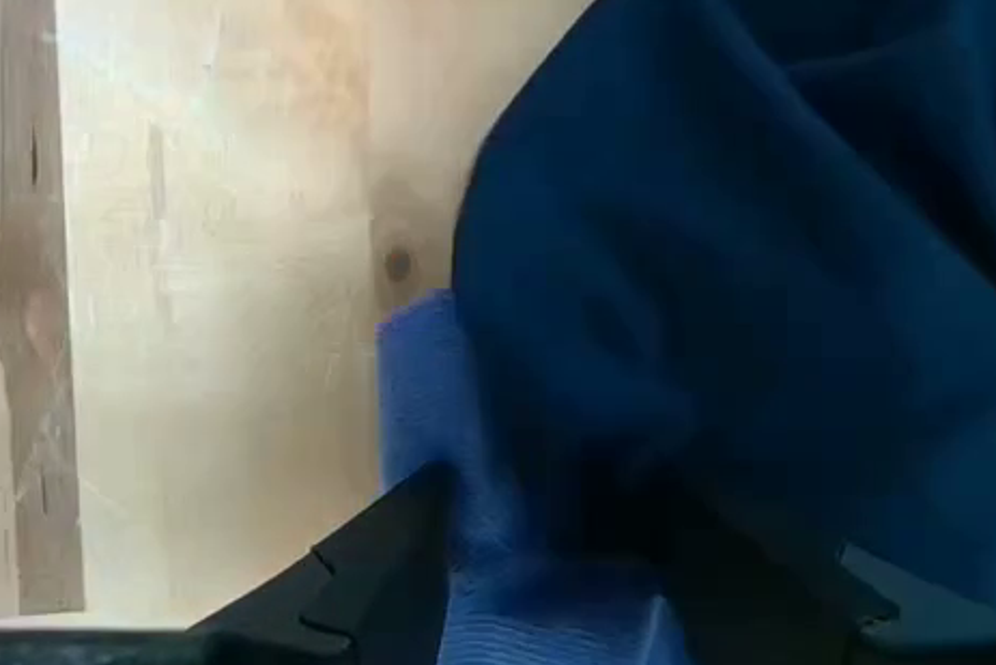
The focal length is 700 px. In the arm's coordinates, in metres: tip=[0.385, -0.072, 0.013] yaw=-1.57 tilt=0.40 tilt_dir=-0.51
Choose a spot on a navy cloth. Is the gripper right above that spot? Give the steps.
Navy cloth: at (809, 248)
Spot straight below the gripper: (547, 495)
Error right in the picture ≈ 0.035 m
Error up in the picture ≈ 0.037 m
Picture right, in the arm's axes = (cos(yaw), sin(yaw)) = (cos(-1.57), sin(-1.57)) = (0.001, -1.000)
Picture up, in the arm's axes = (-sin(yaw), cos(yaw)) = (1.000, 0.001)
Move = error right × picture right + error up × picture up = 0.035 × (0.001, -1.000) + 0.037 × (1.000, 0.001) = (0.037, -0.035) m
New position = tip + move = (0.385, -0.072) + (0.037, -0.035) = (0.422, -0.107) m
Length of the move = √(0.037² + (-0.035)²) = 0.051 m
Lined up (within 0.02 m)? 0.051 ≥ 0.02, so no
